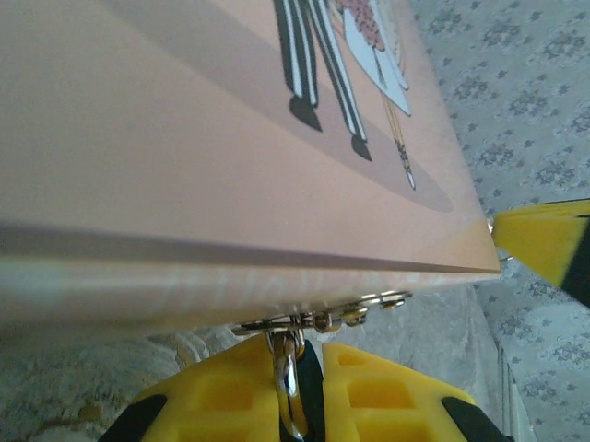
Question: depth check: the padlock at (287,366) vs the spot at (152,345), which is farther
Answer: the spot at (152,345)

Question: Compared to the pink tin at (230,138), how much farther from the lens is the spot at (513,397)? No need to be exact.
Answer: 20 inches

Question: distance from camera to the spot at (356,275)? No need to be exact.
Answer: 2 inches

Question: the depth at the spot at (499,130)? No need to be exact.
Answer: 22 inches

